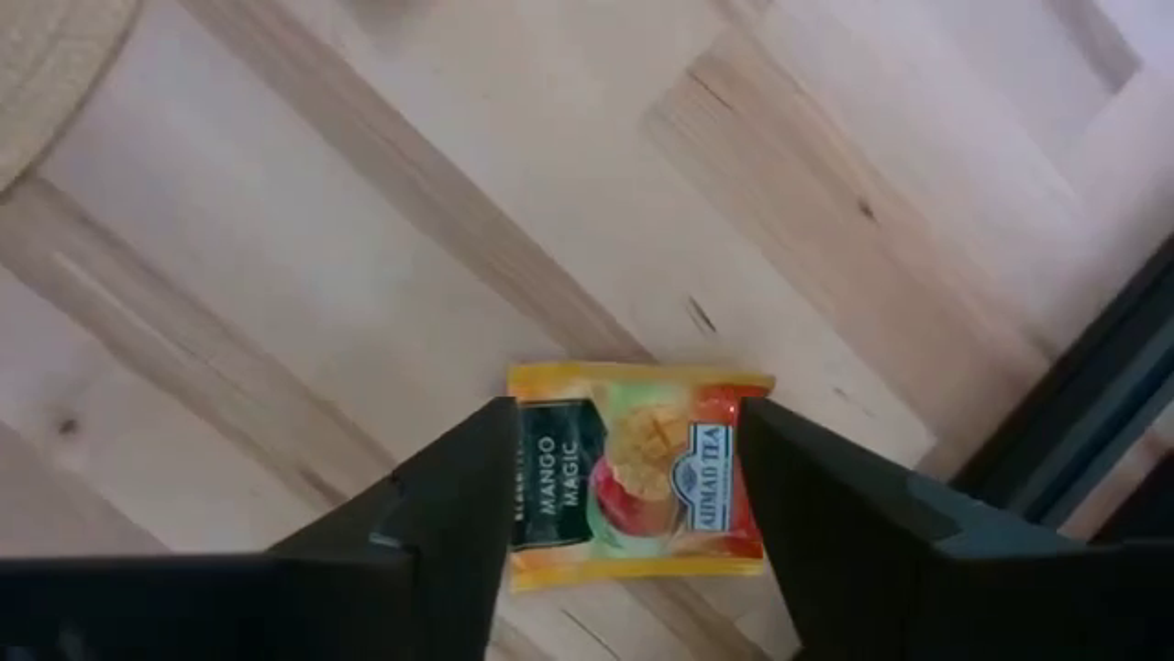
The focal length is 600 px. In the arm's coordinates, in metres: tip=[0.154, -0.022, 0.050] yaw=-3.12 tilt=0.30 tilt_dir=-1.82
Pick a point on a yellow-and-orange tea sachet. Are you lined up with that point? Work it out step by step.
Yellow-and-orange tea sachet: pixel (639, 472)
Where the gripper would land: (606, 379)
Gap right in the picture ≈ 0.009 m
Gap up in the picture ≈ -0.026 m
Picture right, in the arm's axes = (cos(yaw), sin(yaw)) = (cos(-3.12), sin(-3.12)) = (-1.000, -0.022)
Picture up, in the arm's axes = (-sin(yaw), cos(yaw)) = (0.022, -1.000)
Move = gap right × picture right + gap up × picture up = 0.009 × (-1.000, -0.022) + (-0.026) × (0.022, -1.000) = (-0.010, 0.026) m
Goal = tip + move = (0.154, -0.022) + (-0.010, 0.026) = (0.144, 0.004) m
Distance to move = √((-0.010)² + 0.026²) = 0.028 m
Lined up (within 0.02 m)? 0.028 ≥ 0.02, so no
